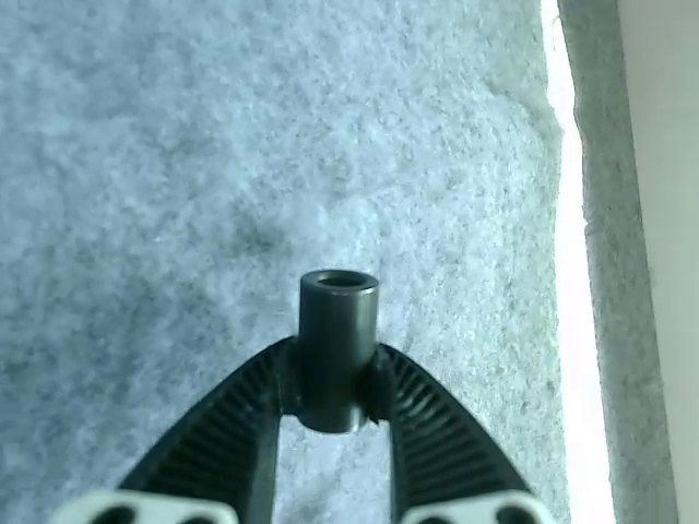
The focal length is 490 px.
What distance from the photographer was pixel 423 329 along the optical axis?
0.256m

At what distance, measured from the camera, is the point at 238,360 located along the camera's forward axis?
188mm

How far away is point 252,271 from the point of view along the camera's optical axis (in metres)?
0.197

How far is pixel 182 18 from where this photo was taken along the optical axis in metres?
0.192

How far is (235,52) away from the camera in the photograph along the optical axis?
20.6 cm

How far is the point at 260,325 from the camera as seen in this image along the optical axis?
7.73 inches

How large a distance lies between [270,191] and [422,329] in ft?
0.350

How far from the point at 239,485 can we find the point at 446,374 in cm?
19.4

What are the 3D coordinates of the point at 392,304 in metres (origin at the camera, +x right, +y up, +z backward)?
(0.015, -0.020, -0.244)

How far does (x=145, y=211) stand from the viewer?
0.568 feet

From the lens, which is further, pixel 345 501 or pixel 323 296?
pixel 345 501

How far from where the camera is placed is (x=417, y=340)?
0.829 feet

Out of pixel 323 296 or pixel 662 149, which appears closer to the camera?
pixel 323 296

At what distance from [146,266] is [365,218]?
10.5cm

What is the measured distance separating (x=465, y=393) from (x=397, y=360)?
6.67 inches

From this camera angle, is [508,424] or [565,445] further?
[565,445]

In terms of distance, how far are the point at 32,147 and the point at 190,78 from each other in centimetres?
6.3

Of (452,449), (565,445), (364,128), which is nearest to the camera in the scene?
(452,449)

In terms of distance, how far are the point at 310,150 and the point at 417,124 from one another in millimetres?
79

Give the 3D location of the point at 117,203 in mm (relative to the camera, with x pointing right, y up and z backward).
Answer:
(-83, 20, -167)

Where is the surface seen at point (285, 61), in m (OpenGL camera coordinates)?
(-0.034, 0.090, -0.221)

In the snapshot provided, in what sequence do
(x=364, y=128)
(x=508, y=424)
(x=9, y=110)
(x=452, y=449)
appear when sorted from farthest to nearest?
(x=508, y=424)
(x=364, y=128)
(x=9, y=110)
(x=452, y=449)

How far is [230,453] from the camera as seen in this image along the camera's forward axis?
88 millimetres
